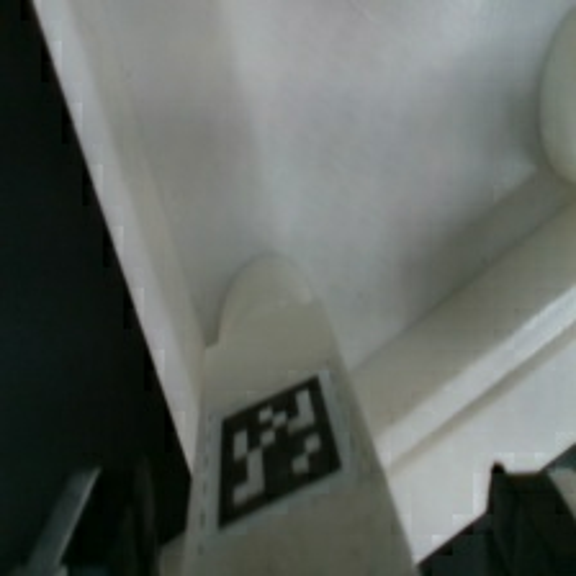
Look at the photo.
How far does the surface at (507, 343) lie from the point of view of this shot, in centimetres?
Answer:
Around 11.9 cm
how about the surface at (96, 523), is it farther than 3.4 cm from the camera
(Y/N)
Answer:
Y
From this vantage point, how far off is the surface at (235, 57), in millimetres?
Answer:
Around 120 mm
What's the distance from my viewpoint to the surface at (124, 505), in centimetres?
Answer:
Around 7.3 cm
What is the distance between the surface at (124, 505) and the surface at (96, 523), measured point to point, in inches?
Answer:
Around 0.2 in
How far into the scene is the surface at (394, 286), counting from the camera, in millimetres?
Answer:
Around 139 mm
